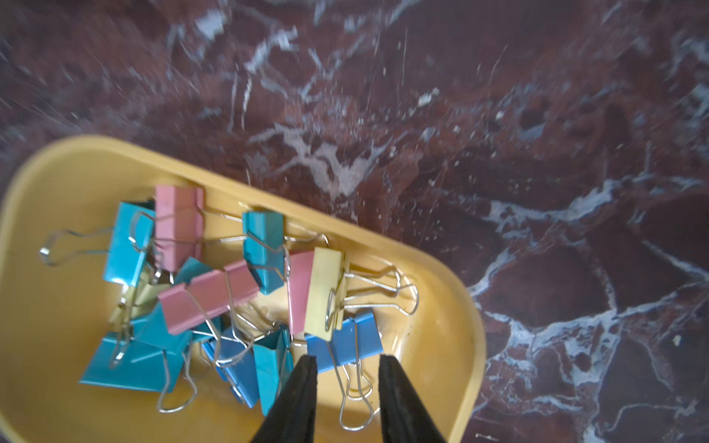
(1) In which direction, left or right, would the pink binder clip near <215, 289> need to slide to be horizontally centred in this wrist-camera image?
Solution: Right
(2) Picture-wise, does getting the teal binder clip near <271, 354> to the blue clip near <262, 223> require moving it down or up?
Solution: Up
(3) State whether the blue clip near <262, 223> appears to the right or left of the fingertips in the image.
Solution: Left
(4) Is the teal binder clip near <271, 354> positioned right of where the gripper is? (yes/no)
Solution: No
